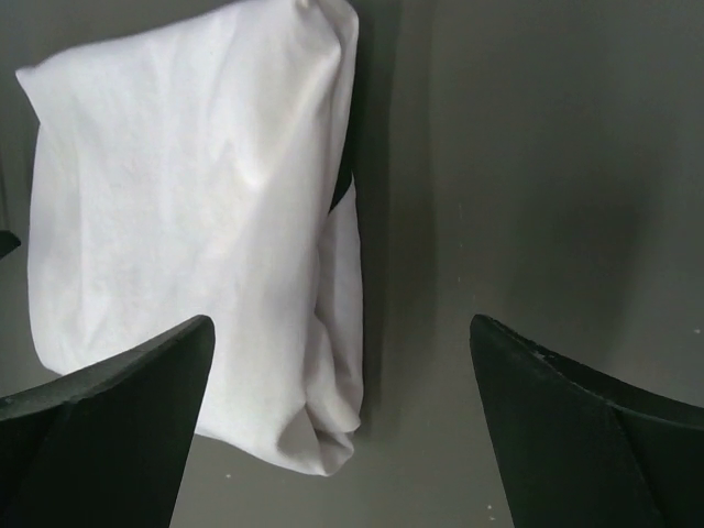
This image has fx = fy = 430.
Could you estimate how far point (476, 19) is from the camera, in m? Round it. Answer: 0.16 m.
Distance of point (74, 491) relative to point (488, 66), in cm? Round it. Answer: 18 cm.
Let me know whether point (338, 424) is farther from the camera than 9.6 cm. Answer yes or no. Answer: Yes.
